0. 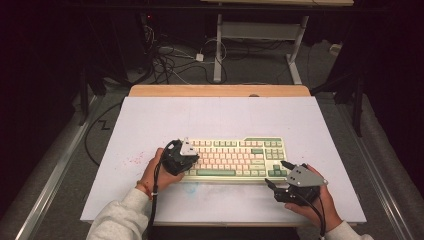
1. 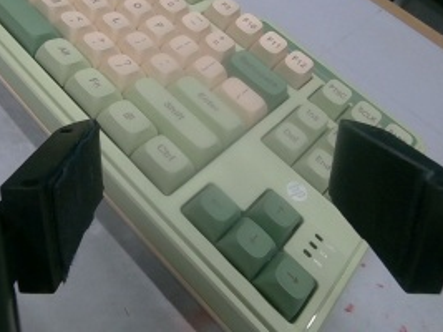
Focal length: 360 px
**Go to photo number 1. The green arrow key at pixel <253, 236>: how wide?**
1.7 centimeters

